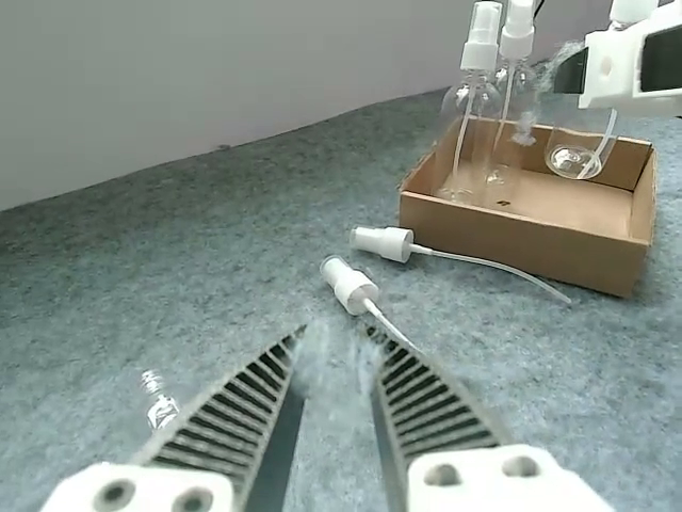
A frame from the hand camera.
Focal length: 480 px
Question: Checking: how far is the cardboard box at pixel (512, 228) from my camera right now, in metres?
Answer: 0.304

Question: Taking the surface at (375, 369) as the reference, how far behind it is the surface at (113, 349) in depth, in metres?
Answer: 0.164

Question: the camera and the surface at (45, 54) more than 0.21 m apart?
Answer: yes

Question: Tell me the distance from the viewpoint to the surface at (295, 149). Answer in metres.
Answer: 0.479

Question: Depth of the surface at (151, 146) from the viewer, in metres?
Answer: 0.450

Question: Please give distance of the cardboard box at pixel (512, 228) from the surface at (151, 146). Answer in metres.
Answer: 0.331

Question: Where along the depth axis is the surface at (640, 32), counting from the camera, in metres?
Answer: 0.218

